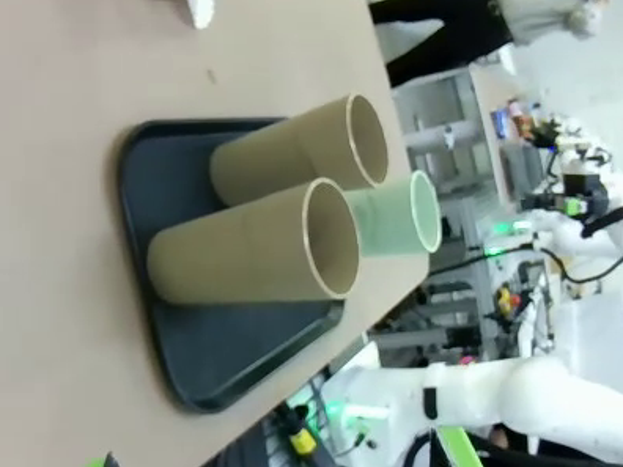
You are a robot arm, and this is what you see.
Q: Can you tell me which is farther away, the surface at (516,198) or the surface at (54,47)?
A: The surface at (516,198)
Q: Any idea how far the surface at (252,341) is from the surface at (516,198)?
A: Approx. 77.0 inches
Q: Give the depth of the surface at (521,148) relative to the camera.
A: Approx. 91.7 inches
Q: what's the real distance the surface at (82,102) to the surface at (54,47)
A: Approx. 2.0 inches
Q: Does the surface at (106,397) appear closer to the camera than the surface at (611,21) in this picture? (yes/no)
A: Yes
